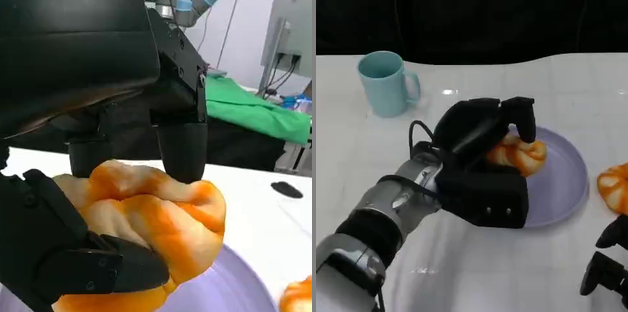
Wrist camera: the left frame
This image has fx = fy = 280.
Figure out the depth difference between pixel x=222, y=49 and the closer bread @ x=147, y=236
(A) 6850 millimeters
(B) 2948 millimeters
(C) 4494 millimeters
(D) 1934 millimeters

D

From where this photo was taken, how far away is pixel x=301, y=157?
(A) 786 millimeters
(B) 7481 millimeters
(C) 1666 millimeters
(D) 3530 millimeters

A

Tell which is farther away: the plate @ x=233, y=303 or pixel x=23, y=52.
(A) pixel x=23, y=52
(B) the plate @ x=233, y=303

B

